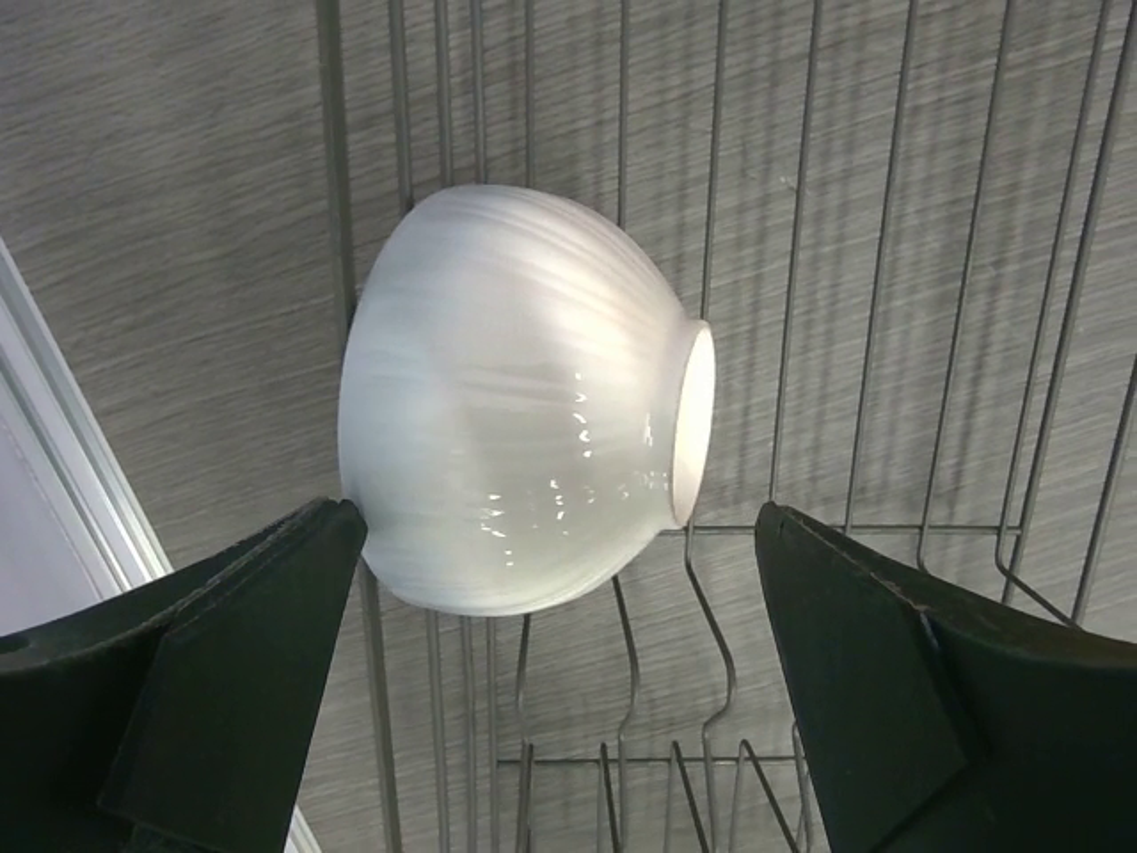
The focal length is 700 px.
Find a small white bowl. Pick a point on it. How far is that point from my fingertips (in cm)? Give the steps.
Where the fingertips would meet: pixel (554, 515), depth ≈ 14.9 cm
Small white bowl: pixel (517, 400), depth ≈ 13.5 cm
Ahead = object depth - fingertip depth = 13.5 - 14.9 = -1.4 cm
Right of the fingertips ≈ -0.7 cm
Down from the fingertips ≈ -2.4 cm
Total distance = sqrt(ahead^2 + right^2 + down^2) = sqrt((-1.4)^2 + (-0.7)^2 + (-2.4)^2) = 2.9 cm
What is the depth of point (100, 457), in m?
0.277
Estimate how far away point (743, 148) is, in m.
0.247
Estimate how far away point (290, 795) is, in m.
0.115
